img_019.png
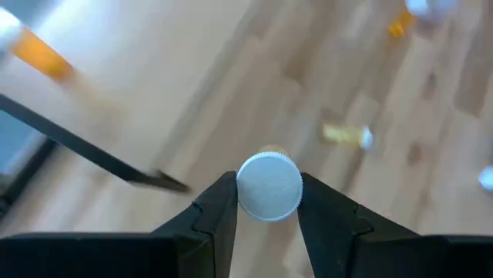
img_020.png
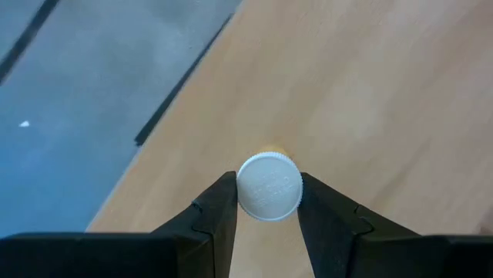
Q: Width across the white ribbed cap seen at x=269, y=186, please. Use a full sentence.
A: Measured across, the white ribbed cap seen at x=269, y=186 comes to 1.0 inches.
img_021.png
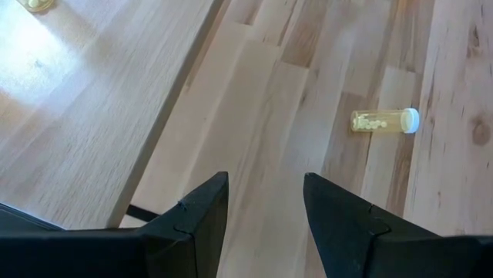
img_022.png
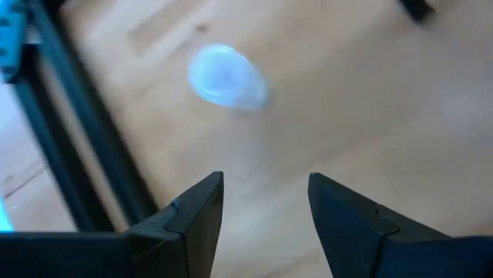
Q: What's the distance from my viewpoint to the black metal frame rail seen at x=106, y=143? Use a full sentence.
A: The distance between the camera and the black metal frame rail seen at x=106, y=143 comes out to 8.8 inches.
